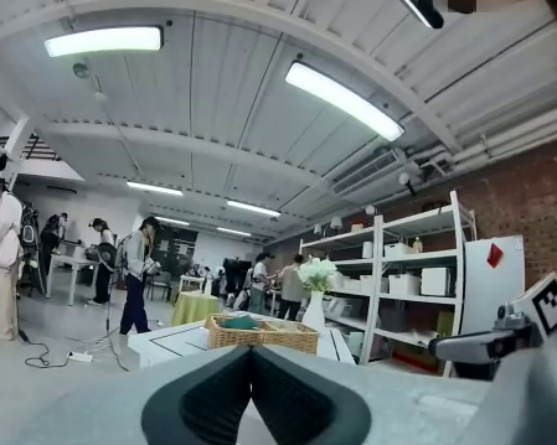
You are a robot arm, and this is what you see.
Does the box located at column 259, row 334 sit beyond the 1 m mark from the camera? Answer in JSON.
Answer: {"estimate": false}
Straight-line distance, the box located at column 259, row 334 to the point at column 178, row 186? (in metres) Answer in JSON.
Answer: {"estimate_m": 4.67}
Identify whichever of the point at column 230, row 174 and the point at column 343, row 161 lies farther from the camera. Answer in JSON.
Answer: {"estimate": "point at column 230, row 174"}
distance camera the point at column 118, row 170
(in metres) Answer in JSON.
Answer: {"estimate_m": 3.45}
